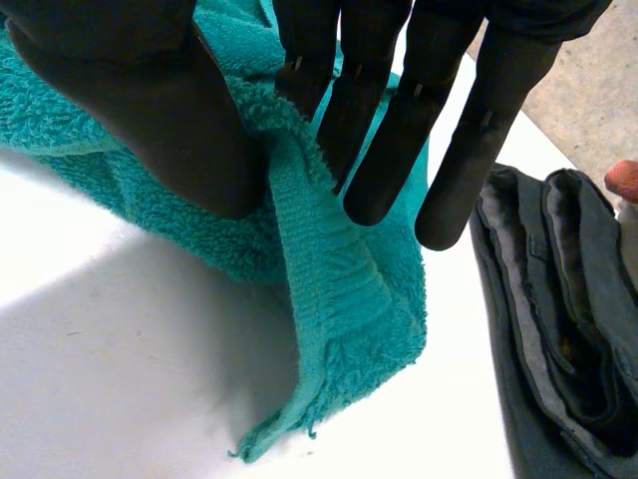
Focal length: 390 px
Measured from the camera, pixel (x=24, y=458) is 4 inches away.
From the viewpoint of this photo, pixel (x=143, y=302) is 5 inches away.
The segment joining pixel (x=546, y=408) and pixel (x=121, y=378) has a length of 7 inches.
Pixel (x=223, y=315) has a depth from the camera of 6 inches.
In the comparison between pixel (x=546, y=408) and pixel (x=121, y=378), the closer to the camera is pixel (x=121, y=378).
